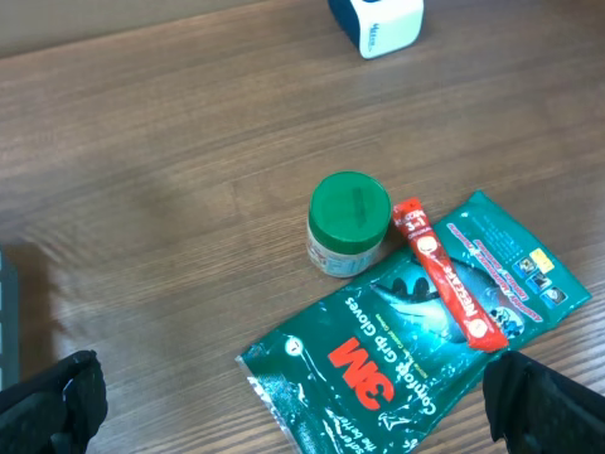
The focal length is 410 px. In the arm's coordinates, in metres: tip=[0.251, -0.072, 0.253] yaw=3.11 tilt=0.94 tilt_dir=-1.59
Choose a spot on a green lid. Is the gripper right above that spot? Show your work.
Green lid: at (348, 212)
Spot straight below the gripper: (301, 420)
Gap right in the image ≈ 0.036 m
Gap up in the image ≈ 0.147 m
Image right, in the arm's axes = (cos(yaw), sin(yaw)) = (cos(3.11), sin(3.11)) = (-1.000, 0.032)
Image up, in the arm's axes = (-sin(yaw), cos(yaw)) = (-0.032, -1.000)
Move = gap right × image right + gap up × image up = 0.036 × (-1.000, 0.032) + 0.147 × (-0.032, -1.000) = (-0.041, -0.146) m
New position = tip + move = (0.251, -0.072) + (-0.041, -0.146) = (0.210, -0.218) m
Length of the move = √((-0.041)² + (-0.146)²) = 0.152 m
Lined up (within 0.02 m)? 0.152 ≥ 0.02, so no
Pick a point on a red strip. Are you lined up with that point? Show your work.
Red strip: at (485, 338)
Spot straight below the gripper: (301, 420)
Gap right in the image ≈ 0.155 m
Gap up in the image ≈ 0.063 m
Image right, in the arm's axes = (cos(yaw), sin(yaw)) = (cos(3.11), sin(3.11)) = (-1.000, 0.032)
Image up, in the arm's axes = (-sin(yaw), cos(yaw)) = (-0.032, -1.000)
Move = gap right × image right + gap up × image up = 0.155 × (-1.000, 0.032) + 0.063 × (-0.032, -1.000) = (-0.157, -0.058) m
New position = tip + move = (0.251, -0.072) + (-0.157, -0.058) = (0.094, -0.130) m
Length of the move = √((-0.157)² + (-0.058)²) = 0.167 m
Lined up (within 0.02 m)? 0.167 ≥ 0.02, so no
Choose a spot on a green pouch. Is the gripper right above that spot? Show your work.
Green pouch: at (366, 367)
Spot straight below the gripper: (301, 420)
Gap right in the image ≈ 0.053 m
Gap up in the image ≈ 0.040 m
Image right, in the arm's axes = (cos(yaw), sin(yaw)) = (cos(3.11), sin(3.11)) = (-1.000, 0.032)
Image up, in the arm's axes = (-sin(yaw), cos(yaw)) = (-0.032, -1.000)
Move = gap right × image right + gap up × image up = 0.053 × (-1.000, 0.032) + 0.040 × (-0.032, -1.000) = (-0.054, -0.038) m
New position = tip + move = (0.251, -0.072) + (-0.054, -0.038) = (0.197, -0.110) m
Length of the move = √((-0.054)² + (-0.038)²) = 0.066 m
Lined up (within 0.02 m)? 0.066 ≥ 0.02, so no
